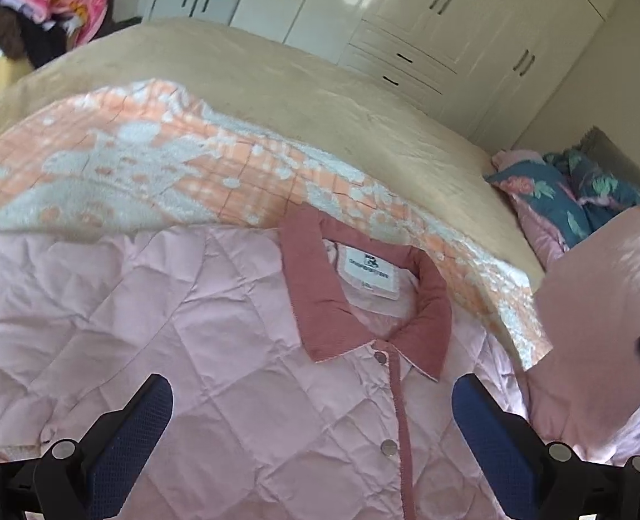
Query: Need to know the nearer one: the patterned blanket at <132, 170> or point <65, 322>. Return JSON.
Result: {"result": "point <65, 322>"}
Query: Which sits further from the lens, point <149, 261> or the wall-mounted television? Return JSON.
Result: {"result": null}
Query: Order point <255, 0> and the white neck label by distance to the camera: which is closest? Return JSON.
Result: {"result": "white neck label"}
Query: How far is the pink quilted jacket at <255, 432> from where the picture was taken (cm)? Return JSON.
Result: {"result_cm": 22.4}
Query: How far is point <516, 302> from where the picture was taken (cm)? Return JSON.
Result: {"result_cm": 61.7}
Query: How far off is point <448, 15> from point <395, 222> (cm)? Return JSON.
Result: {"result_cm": 220.0}
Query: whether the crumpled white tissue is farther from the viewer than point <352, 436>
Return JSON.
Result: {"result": null}
